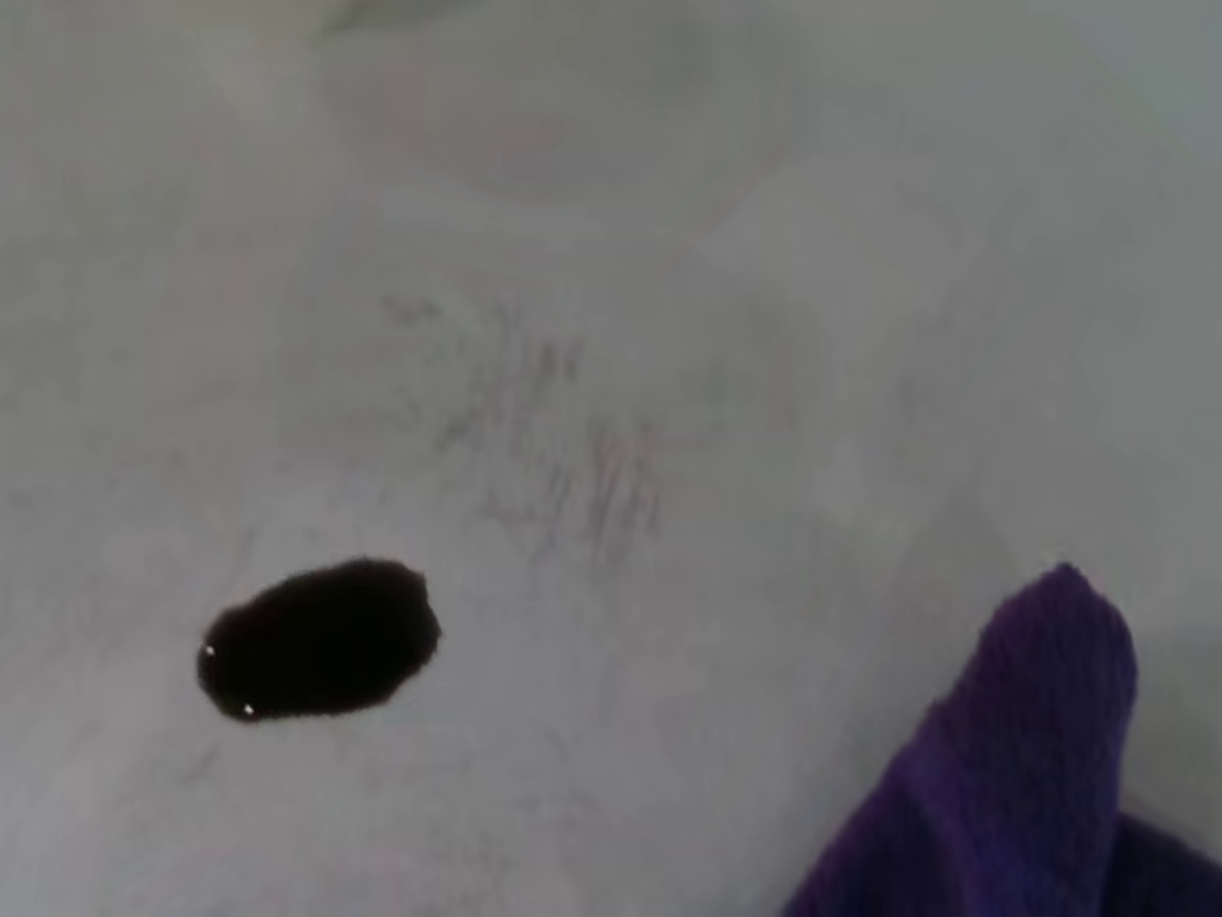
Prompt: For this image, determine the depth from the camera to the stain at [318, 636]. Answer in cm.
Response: It's roughly 23.7 cm from the lens.

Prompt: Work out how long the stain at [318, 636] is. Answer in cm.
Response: Probably 4.2 cm.

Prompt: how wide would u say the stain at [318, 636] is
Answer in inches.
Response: 1.1 in or so.

